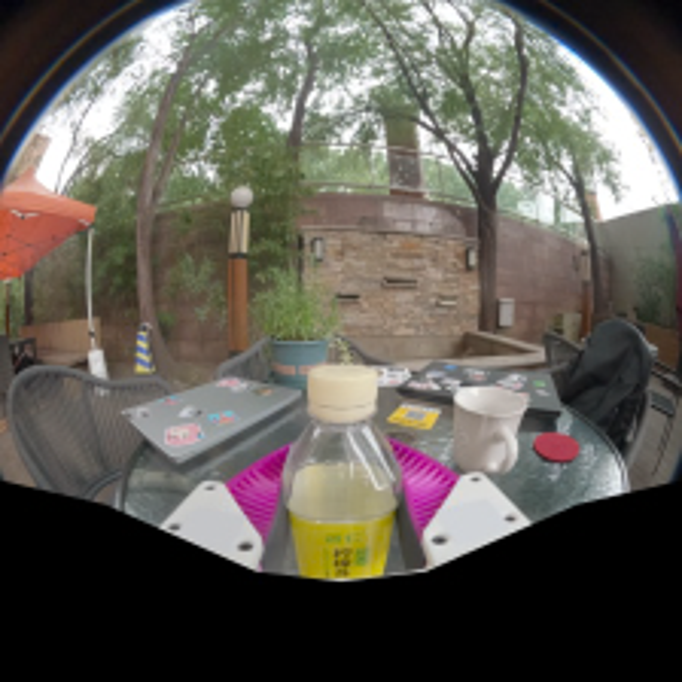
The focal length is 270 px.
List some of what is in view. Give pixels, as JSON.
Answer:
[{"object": "grey tray", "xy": [208, 412]}, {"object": "red disc", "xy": [555, 449]}]

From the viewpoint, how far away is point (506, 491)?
0.230 meters

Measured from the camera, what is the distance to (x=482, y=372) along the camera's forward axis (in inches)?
24.81
